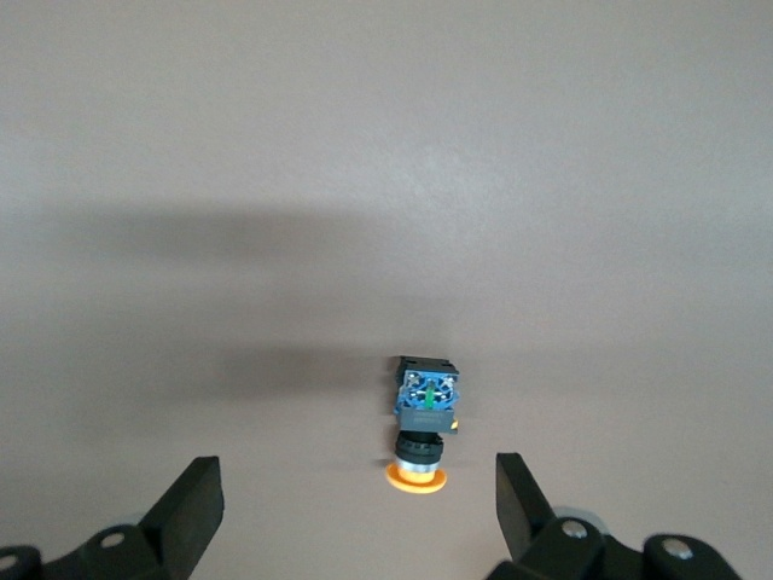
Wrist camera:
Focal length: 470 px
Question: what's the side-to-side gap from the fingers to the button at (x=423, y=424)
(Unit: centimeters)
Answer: 3.1 cm to the right.

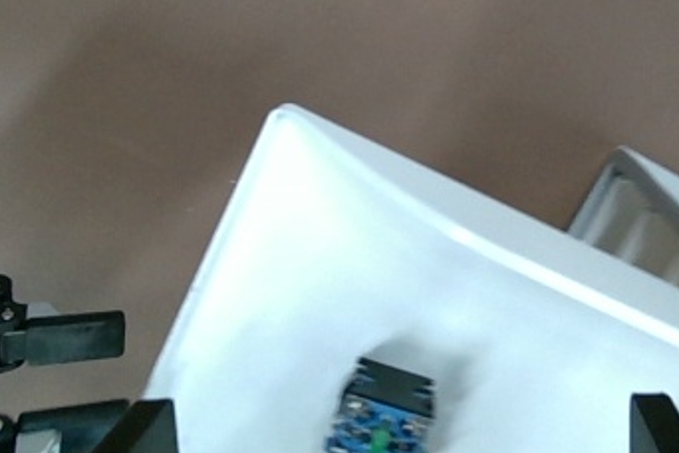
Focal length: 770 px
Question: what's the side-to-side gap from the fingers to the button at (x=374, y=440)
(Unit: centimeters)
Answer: 1.8 cm to the left.

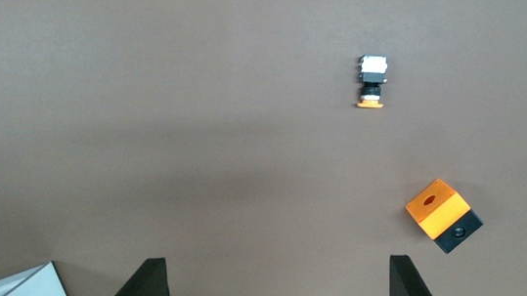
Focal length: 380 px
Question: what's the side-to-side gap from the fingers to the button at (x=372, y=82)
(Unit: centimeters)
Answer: 11.7 cm to the right.

